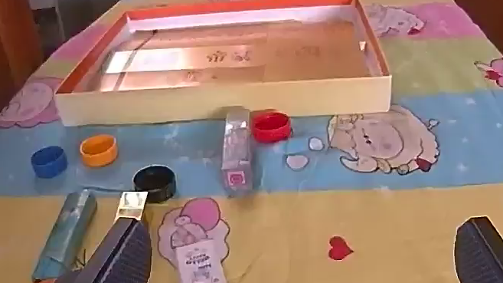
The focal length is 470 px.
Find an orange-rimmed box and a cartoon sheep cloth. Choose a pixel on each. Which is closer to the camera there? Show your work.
Orange-rimmed box: pixel (292, 54), depth ≈ 49.4 cm
Cartoon sheep cloth: pixel (390, 141), depth ≈ 36.1 cm
Compare the depths: 36.1 < 49.4
Answer: cartoon sheep cloth
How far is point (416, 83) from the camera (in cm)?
44.1
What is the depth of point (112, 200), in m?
0.307
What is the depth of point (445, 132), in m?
0.367
